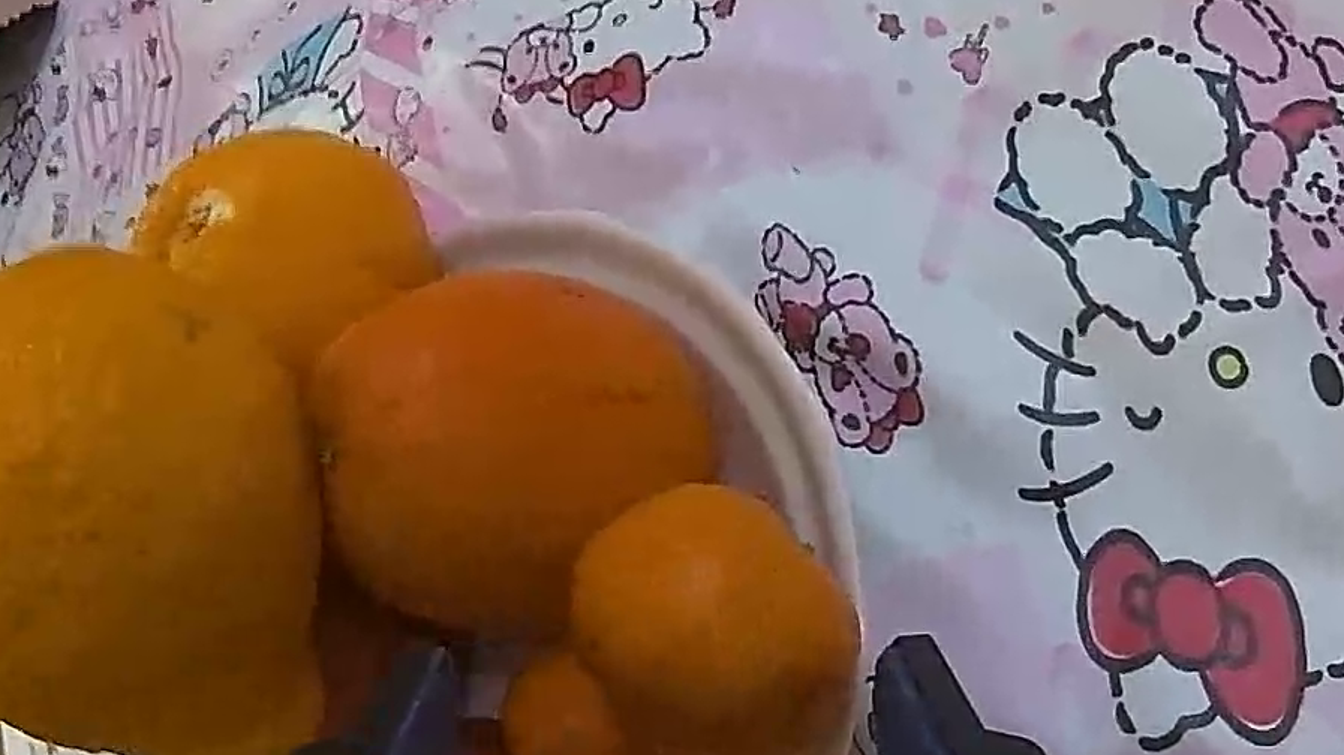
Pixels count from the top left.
| the small mandarin near 709,611 breadth | 1.6 inches. |
| the small mandarin near 709,611 range from camera | 4.8 inches. |
| the plate near 791,403 depth (from camera) | 6.5 inches. |
